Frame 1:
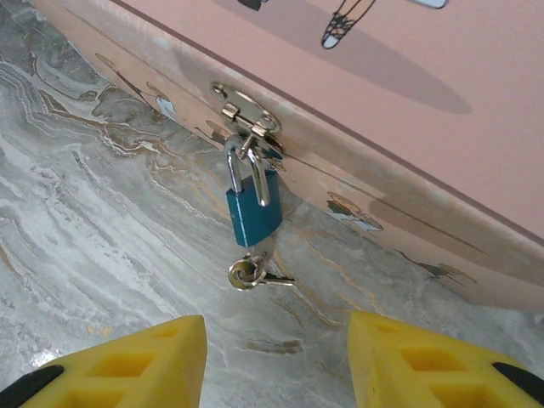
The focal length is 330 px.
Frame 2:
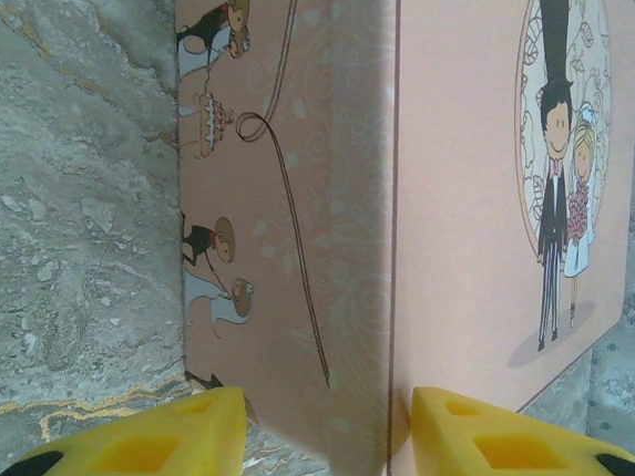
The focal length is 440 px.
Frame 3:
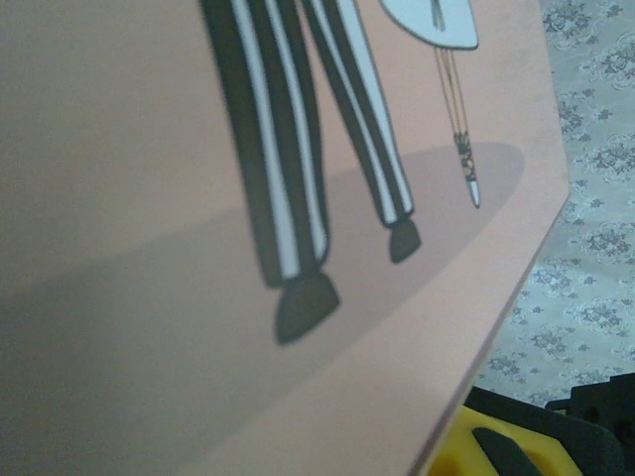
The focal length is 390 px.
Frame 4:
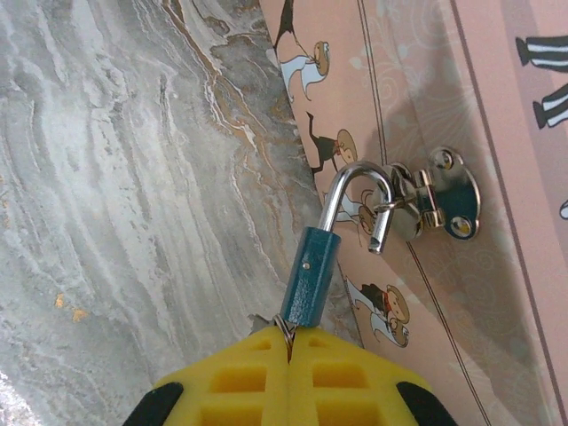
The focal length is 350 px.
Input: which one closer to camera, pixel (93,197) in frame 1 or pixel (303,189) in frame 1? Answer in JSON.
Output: {"result": "pixel (303,189) in frame 1"}
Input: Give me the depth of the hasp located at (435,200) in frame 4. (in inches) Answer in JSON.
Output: {"result_in": 3}
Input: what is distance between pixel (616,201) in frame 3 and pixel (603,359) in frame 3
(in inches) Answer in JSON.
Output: {"result_in": 10}
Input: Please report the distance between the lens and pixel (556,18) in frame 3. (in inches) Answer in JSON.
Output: {"result_in": 19}
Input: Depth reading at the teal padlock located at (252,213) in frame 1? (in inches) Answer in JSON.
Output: {"result_in": 5}
